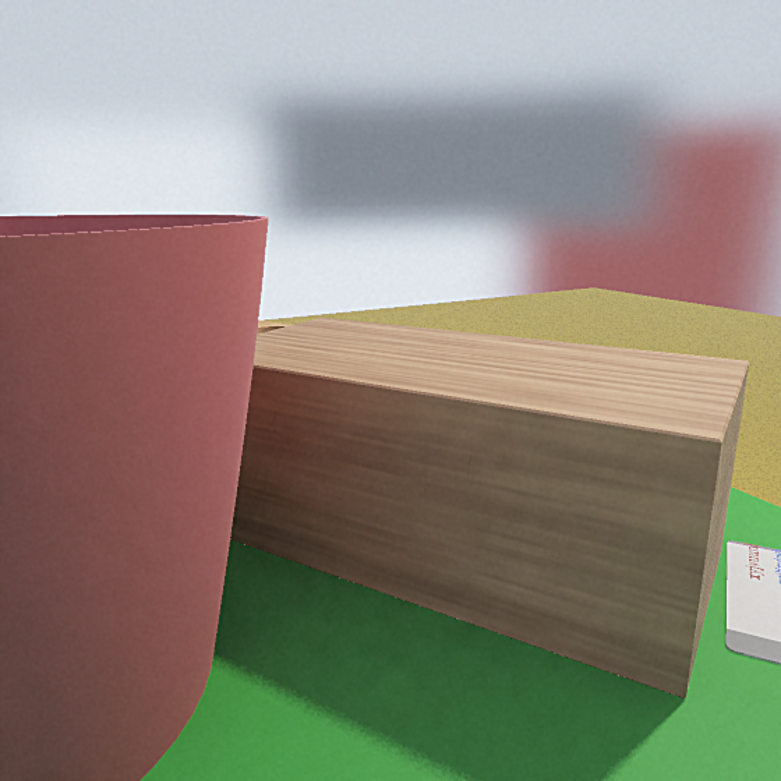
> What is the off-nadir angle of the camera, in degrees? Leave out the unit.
73
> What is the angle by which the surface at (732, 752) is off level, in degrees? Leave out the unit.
0
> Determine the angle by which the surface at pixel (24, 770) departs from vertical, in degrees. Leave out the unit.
12
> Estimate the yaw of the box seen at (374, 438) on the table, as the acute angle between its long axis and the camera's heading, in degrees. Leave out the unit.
58
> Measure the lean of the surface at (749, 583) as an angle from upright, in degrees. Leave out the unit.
90
